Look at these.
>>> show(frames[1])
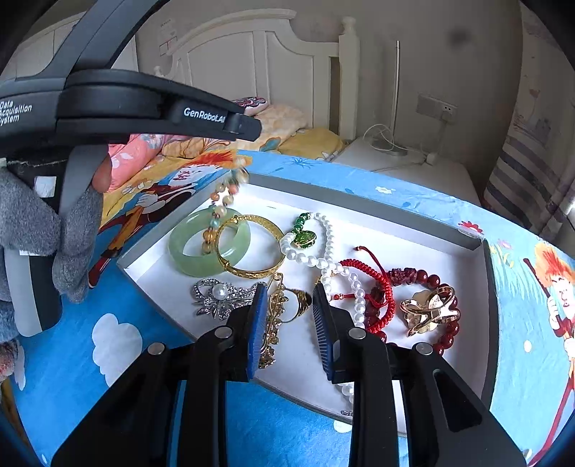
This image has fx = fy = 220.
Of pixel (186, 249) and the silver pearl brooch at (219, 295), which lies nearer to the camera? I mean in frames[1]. The silver pearl brooch at (219, 295).
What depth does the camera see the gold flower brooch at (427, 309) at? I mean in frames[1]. 11.4 cm.
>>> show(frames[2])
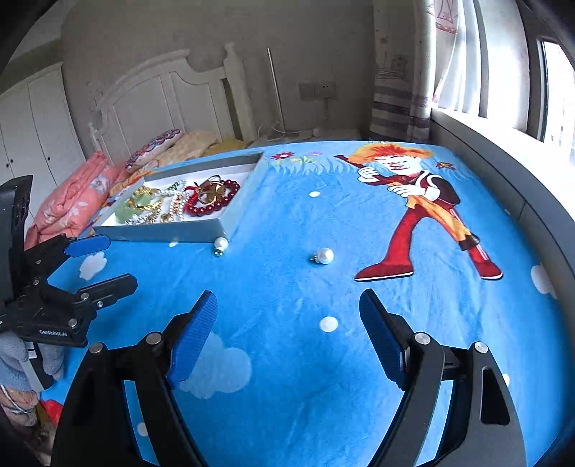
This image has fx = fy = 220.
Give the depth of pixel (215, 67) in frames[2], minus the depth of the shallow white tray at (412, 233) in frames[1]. 67.3 cm.
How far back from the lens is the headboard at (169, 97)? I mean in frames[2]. 96.9 cm.
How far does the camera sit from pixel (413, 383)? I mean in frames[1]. 5.2 cm.
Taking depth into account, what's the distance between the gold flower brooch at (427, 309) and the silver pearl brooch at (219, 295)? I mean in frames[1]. 14.0 cm.
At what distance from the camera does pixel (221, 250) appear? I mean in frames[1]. 16.5 cm.
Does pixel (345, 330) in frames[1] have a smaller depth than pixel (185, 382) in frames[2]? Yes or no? Yes.
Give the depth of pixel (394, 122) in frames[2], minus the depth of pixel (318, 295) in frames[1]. 51.8 cm.
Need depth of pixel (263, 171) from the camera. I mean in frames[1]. 31.0 cm.
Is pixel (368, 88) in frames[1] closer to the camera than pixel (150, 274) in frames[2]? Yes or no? No.
